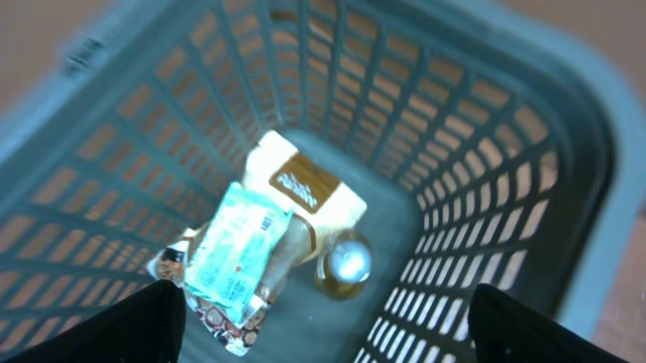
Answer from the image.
What is the distance that the fingertips are from the basket located at (x=525, y=151)? A rough figure will do.
Answer: 8 inches.
What is the projected distance from the fingertips to the wrappers located at (x=238, y=256) along the approach direction? A rough figure will do.
Answer: 8 inches.
From the wrist camera, does the wrappers located at (x=238, y=256) show up left or right of the gripper?
Answer: Left.
